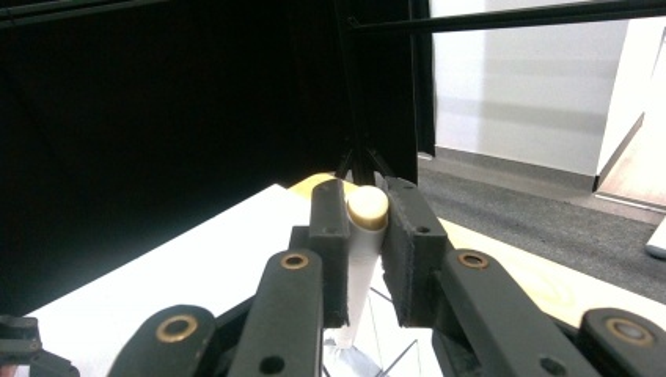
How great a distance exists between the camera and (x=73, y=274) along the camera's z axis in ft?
3.526

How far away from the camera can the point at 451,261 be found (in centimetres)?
7.1

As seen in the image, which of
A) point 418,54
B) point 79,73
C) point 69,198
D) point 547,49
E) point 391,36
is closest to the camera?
point 79,73

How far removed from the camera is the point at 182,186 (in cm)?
120.2

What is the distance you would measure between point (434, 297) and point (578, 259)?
1280 mm

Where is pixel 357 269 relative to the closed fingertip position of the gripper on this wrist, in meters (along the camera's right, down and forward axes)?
(-0.001, 0.018, 0.000)

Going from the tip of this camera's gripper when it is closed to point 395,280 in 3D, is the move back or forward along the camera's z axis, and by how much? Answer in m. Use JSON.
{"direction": "back", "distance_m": 0.026}

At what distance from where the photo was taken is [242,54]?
47.39 inches

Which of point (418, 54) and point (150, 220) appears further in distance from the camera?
point (418, 54)

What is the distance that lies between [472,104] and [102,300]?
1.605 meters

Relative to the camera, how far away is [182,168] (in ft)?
3.887

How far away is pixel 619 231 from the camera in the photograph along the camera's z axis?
115.2 cm

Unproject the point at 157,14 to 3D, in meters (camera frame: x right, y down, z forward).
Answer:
(-0.519, -0.521, 1.011)

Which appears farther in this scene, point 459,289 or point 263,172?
point 263,172

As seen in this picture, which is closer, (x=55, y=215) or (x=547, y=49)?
(x=55, y=215)

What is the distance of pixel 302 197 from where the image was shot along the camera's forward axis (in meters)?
0.570

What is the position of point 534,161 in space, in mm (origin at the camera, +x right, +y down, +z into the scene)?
(886, -123, 1477)

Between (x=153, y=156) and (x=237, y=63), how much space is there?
431 mm

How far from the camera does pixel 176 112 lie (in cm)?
112.0

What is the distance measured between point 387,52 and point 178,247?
109.4cm

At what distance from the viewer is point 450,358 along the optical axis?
6.8 centimetres

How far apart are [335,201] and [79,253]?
4.173ft

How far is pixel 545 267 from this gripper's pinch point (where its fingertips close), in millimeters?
344

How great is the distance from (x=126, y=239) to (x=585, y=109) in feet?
5.540

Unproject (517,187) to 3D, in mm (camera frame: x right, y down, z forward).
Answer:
(814, -7, 1484)

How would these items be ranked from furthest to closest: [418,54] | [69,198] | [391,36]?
[418,54], [391,36], [69,198]

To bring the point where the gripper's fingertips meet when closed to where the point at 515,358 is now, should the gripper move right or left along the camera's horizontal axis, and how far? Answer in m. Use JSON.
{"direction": "right", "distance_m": 0.017}
